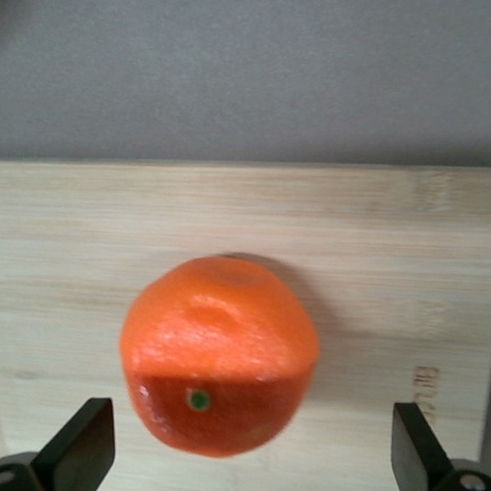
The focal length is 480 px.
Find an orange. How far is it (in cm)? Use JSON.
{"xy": [219, 341], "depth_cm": 16.1}
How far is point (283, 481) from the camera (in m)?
0.235
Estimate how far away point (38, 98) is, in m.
0.213
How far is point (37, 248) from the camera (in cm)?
22.0
